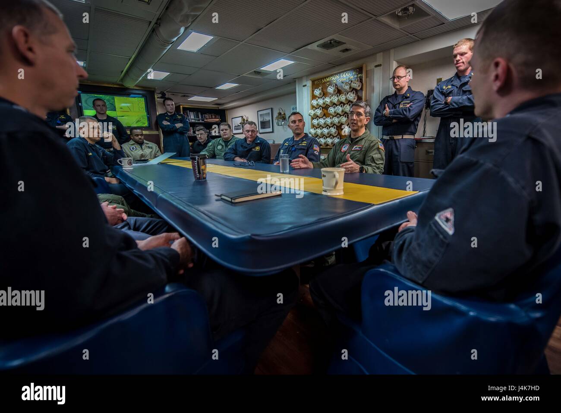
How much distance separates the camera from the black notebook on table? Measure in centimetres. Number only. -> 101
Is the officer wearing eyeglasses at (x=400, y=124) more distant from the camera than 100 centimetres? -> Yes
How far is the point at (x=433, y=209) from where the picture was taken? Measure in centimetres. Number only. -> 65
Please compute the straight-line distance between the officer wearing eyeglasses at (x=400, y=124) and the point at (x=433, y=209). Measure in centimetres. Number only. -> 291
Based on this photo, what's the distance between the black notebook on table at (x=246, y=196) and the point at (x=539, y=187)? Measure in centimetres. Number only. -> 72
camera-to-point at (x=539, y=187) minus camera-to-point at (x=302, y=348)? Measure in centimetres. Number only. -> -62
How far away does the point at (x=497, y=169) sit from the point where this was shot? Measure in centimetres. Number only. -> 58
